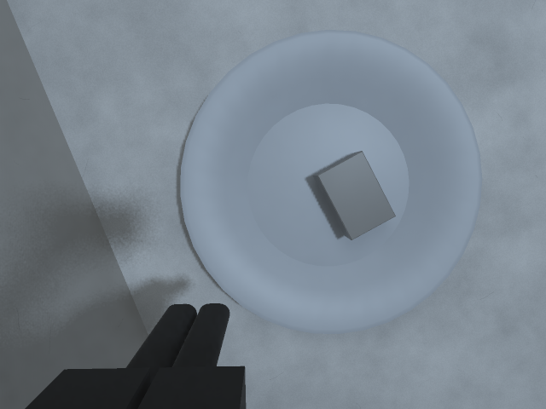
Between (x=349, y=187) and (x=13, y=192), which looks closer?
(x=13, y=192)

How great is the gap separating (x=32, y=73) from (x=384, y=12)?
247 millimetres

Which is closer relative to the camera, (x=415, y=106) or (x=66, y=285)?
(x=66, y=285)

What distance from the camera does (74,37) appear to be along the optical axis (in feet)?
0.80

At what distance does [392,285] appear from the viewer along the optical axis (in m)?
0.25

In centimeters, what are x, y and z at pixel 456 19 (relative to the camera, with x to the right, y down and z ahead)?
(13.2, -13.4, 25.3)

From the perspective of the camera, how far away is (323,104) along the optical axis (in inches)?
9.85

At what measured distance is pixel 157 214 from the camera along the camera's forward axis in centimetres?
25.5

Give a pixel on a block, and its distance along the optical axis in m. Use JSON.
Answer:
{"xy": [354, 195], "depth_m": 0.236}

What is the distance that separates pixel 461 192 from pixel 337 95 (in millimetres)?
111

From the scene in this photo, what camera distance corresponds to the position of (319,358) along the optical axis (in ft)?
0.88

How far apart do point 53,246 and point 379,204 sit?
0.20 meters

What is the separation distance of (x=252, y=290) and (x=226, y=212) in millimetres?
58

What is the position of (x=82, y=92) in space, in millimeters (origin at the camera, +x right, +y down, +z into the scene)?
(-133, -79, 246)

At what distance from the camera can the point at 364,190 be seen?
0.773ft

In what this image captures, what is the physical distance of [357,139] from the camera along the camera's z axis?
0.25 metres

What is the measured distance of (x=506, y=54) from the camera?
257 mm

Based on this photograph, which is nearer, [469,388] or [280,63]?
[280,63]
